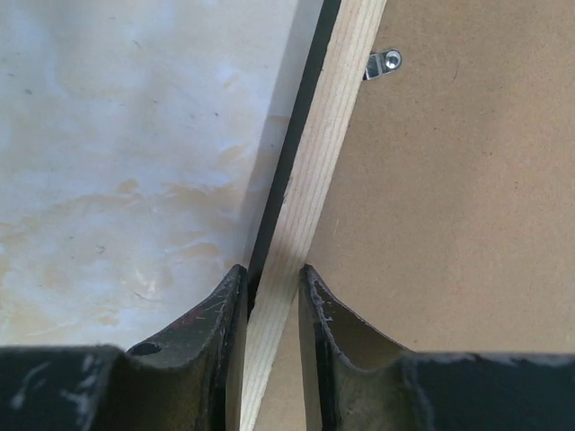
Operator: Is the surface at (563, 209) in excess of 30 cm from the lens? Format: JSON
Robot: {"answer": false}
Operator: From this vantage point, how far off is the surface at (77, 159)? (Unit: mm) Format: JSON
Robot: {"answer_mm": 131}
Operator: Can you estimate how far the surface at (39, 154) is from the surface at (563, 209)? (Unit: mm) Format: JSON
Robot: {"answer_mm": 217}
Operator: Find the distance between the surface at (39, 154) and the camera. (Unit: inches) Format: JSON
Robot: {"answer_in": 5.0}
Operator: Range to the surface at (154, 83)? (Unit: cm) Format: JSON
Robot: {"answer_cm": 13.0}
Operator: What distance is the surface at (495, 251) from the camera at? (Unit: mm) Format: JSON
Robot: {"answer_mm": 176}
